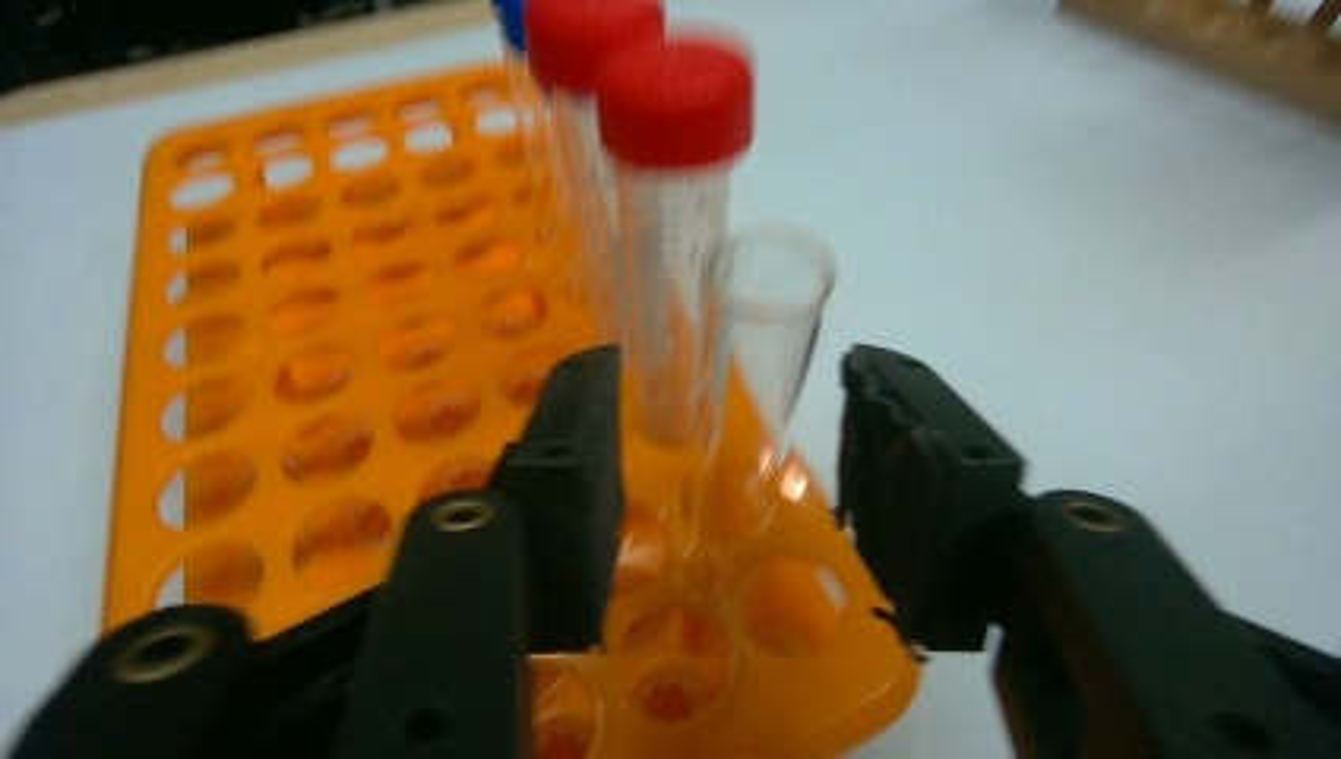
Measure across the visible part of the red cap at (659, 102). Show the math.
Actual size ≈ 1.9 cm
Endpoints: (599, 102), (751, 102)
Size in the image = 751 − 599 = 152 px
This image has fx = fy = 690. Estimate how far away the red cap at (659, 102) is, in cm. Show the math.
Distance from the camera = focal length × actual size / size in the image = 690 × 1.9 / 152 = 8.6 cm
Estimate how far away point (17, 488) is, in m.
0.190
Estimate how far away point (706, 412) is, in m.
0.131
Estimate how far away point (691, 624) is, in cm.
11.5
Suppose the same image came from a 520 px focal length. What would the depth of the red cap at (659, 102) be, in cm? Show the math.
Distance from the camera = focal length × actual size / size in the image = 520 × 1.9 / 152 = 6.5 cm
